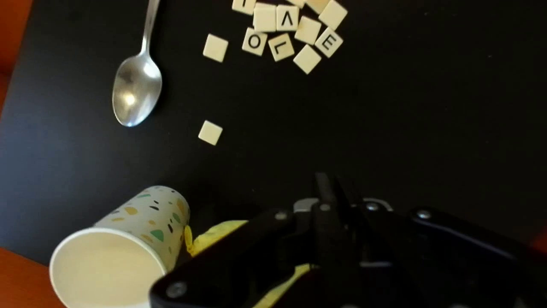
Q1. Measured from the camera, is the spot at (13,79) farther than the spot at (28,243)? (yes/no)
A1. no

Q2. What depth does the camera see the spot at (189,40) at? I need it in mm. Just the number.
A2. 284

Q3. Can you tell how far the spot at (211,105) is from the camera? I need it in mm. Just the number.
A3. 303

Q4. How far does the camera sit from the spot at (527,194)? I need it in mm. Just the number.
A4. 322

